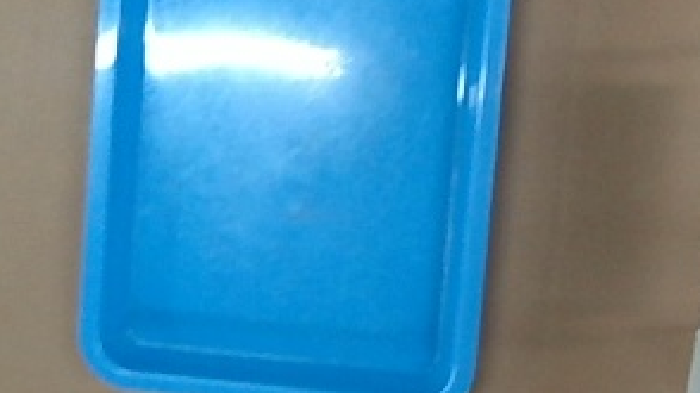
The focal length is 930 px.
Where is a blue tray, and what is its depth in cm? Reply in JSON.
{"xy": [294, 144], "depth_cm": 62.7}
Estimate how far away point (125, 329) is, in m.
0.637
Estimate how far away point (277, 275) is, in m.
0.635
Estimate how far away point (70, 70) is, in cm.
62.8
